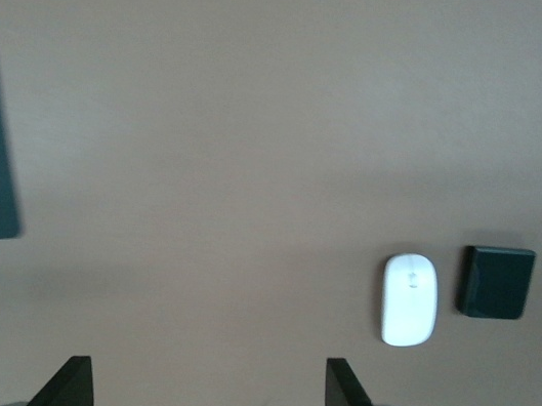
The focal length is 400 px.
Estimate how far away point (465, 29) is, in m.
0.415
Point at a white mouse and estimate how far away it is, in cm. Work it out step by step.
Location: (409, 281)
Edges: (409, 254), (409, 344)
Span in pixels = 344 - 254 = 90 px
Physical span: about 10.7 cm
Depth = focal length * physical span / span in pixels = 400 * 10.7 / 90 = 47.6 cm
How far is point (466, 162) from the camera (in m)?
0.442
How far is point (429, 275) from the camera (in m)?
0.447
